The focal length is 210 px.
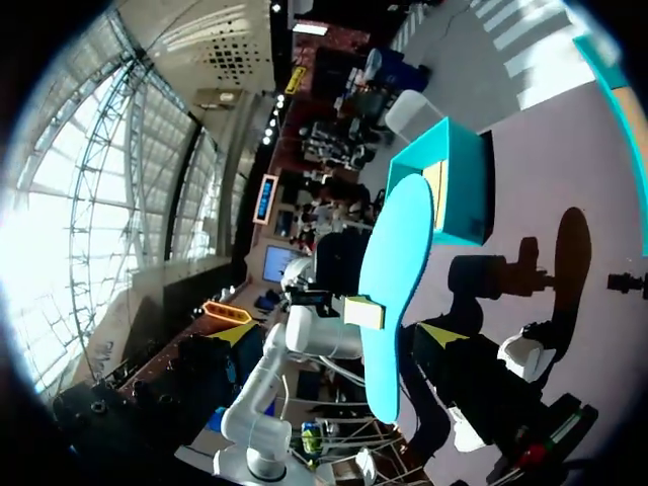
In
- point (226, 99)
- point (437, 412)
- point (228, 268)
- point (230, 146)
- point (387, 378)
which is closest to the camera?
point (387, 378)

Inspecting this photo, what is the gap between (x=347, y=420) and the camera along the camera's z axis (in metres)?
1.758

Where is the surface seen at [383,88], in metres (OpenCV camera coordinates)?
(0.808, -2.887, 2.980)

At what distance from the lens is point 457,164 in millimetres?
405

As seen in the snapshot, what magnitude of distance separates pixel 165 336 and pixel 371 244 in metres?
5.984

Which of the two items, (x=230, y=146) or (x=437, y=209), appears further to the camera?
(x=230, y=146)

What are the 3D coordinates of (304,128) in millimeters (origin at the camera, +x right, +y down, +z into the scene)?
(-761, -2712, 4194)

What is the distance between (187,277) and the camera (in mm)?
4870

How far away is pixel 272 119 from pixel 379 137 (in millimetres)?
3982

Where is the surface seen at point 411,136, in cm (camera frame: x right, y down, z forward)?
(51.1, -78.7, 127.7)

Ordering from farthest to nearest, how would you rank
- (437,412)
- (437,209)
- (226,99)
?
(226,99), (437,209), (437,412)

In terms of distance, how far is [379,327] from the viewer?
0.171 metres

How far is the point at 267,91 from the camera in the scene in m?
4.776

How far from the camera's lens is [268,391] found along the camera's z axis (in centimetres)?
47.0

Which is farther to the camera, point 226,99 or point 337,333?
point 226,99

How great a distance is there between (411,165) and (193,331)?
16.562 ft

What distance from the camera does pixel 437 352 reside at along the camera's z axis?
0.080 m

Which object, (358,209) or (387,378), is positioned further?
(358,209)

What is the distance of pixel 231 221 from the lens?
6.421m

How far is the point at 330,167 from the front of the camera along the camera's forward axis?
543.2cm

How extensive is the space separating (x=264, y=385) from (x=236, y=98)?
21.889ft

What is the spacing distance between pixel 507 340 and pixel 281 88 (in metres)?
6.898
